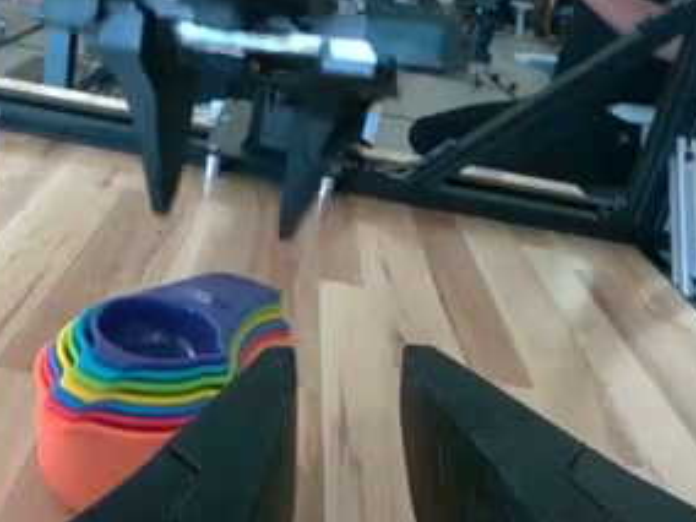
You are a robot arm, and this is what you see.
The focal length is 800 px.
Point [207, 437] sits 8 centimeters from the camera.
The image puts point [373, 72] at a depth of 30 centimeters.
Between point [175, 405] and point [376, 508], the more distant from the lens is point [376, 508].
